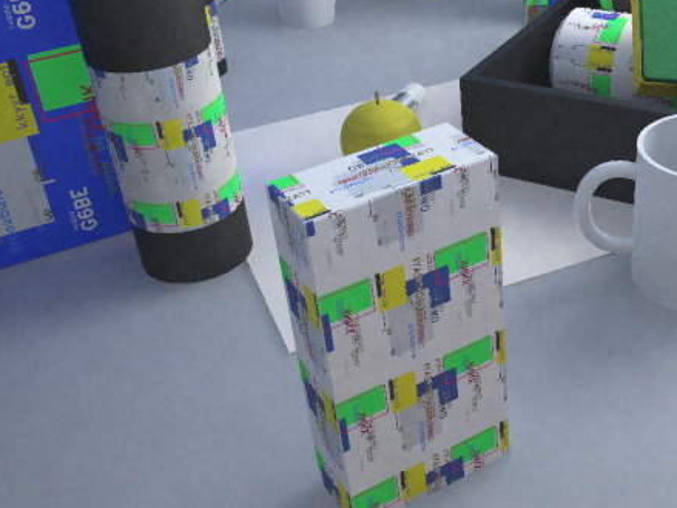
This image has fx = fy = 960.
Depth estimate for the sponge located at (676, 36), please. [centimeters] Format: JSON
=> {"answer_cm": 66}
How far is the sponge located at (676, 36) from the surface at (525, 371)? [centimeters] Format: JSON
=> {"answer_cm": 29}
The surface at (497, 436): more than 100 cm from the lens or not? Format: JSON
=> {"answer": false}
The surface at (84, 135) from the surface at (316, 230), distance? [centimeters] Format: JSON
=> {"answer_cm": 35}
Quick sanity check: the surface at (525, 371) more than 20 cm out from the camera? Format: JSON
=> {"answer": true}
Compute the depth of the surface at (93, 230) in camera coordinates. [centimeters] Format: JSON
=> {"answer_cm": 71}
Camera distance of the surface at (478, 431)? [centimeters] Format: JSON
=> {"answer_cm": 47}
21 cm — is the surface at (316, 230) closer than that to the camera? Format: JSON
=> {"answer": false}
